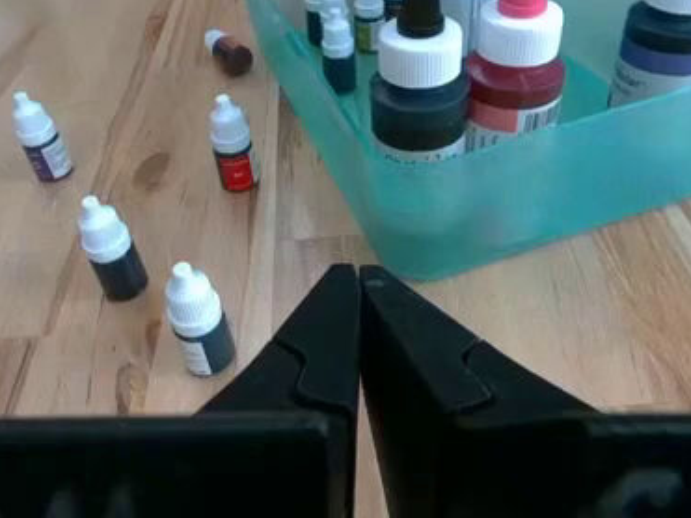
Q: To grasp the white cap located at (192, 300), what opening width is needed? Reply in plain English.
A: My estimate is 16 mm.
Q: How far away does the white cap located at (192, 300) sit from the point where this was shot? Reply in plain English.
A: Around 198 mm.
Q: What length does the white cap located at (192, 300) have? Reply in plain English.
A: Estimated 24 mm.
Q: how far is the teal bin located at (453, 213) from the white cap located at (192, 300) in real life
Reply in plain English.
A: About 93 mm, straight-line.
